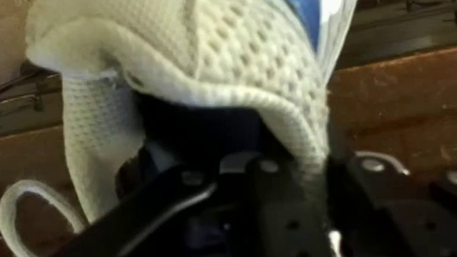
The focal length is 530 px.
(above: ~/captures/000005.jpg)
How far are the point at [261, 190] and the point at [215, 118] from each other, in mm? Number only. 40
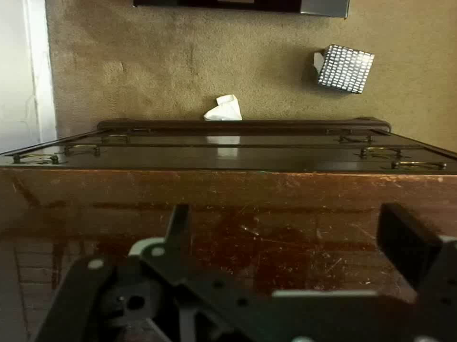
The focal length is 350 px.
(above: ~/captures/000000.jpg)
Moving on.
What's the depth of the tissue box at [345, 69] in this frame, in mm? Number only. 1074
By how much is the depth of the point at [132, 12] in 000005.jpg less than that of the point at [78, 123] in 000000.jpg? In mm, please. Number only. 1191
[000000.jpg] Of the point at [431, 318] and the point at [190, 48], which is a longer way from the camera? point at [190, 48]
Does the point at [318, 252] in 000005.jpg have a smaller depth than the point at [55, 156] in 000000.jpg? yes
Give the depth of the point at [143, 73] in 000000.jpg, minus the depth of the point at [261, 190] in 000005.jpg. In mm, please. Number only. 1108
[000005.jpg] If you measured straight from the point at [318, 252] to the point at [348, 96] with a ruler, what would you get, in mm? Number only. 316
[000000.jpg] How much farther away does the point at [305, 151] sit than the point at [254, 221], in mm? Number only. 270
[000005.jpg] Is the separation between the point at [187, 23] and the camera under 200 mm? yes
